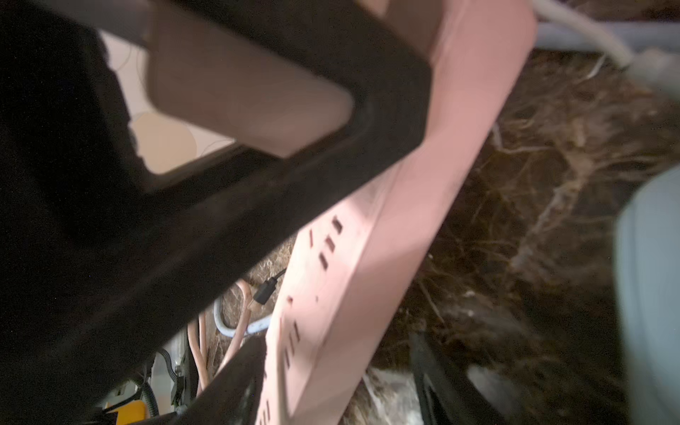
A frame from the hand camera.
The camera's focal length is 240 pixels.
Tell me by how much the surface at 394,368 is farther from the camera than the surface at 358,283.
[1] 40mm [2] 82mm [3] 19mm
1
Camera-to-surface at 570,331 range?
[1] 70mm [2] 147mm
1
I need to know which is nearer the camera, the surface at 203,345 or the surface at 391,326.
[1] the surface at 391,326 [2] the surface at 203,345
1
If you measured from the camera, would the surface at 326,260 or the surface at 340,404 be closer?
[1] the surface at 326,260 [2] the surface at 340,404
1
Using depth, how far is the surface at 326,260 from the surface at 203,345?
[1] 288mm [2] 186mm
1
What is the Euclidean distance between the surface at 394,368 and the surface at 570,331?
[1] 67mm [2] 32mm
1
